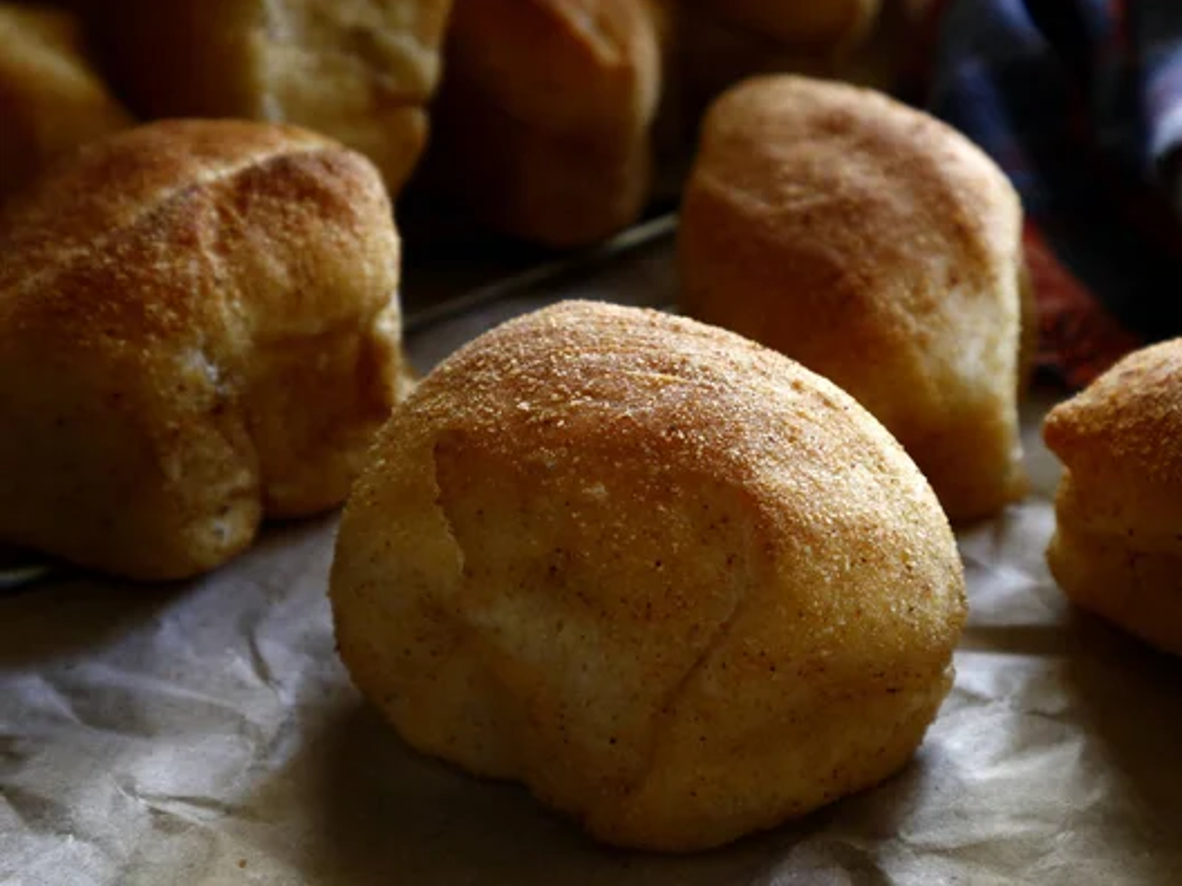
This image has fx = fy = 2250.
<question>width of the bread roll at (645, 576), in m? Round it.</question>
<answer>0.07 metres.</answer>
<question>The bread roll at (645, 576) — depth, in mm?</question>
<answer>259 millimetres.</answer>
